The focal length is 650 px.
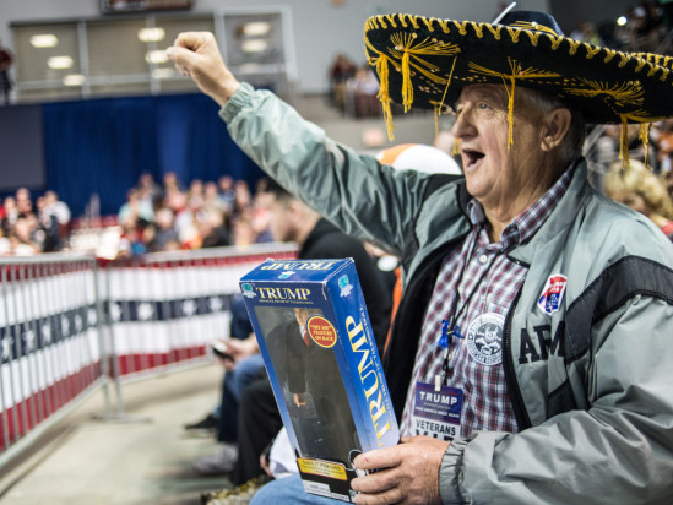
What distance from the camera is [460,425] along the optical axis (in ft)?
4.48

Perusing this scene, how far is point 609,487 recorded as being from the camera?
1039 millimetres

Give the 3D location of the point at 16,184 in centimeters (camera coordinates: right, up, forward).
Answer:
(-639, 136, 1290)

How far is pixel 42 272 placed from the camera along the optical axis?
348cm

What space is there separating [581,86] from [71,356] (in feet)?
10.9

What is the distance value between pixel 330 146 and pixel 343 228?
0.79 feet

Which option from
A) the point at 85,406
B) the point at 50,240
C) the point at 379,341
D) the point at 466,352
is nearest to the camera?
the point at 466,352

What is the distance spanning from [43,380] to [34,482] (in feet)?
1.67

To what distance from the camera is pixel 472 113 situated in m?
1.49

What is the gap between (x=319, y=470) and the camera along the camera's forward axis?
1181mm

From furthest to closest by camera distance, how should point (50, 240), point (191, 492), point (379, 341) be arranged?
point (50, 240), point (191, 492), point (379, 341)

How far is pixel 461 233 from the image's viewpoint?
5.13 ft

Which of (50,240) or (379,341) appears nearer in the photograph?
(379,341)

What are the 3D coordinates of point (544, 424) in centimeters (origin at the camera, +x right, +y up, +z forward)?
(36, -30, 113)

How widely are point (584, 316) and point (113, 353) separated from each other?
390 centimetres

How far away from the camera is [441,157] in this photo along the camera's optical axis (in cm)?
254

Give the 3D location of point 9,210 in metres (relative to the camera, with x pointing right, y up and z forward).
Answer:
(-6.17, 0.80, 12.17)

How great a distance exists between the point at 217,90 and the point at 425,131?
6.58 meters

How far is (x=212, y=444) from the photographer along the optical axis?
3.87 meters

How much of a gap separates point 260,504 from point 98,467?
244 cm

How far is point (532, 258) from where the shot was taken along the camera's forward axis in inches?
53.0

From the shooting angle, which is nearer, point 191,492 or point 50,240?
point 191,492

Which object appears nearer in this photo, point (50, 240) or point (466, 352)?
point (466, 352)
